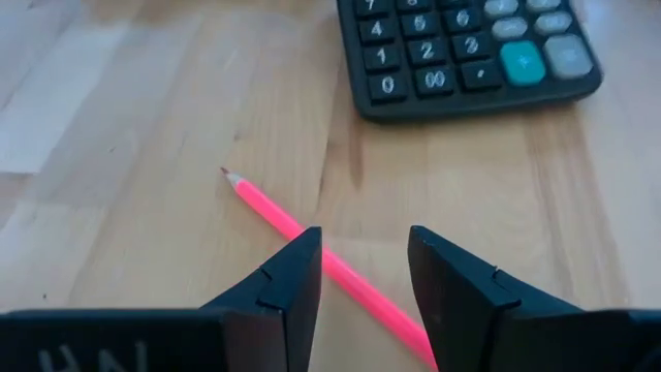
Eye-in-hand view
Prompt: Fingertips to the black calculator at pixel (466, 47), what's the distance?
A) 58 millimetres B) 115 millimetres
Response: B

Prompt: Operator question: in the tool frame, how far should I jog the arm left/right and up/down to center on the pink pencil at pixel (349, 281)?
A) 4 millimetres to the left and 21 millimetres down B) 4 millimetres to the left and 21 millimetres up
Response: A

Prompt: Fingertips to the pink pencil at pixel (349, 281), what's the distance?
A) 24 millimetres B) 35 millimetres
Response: A

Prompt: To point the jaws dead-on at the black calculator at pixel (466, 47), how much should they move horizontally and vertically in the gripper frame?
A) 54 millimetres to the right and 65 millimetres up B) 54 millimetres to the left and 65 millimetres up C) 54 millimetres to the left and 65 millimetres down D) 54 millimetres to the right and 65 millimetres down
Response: A

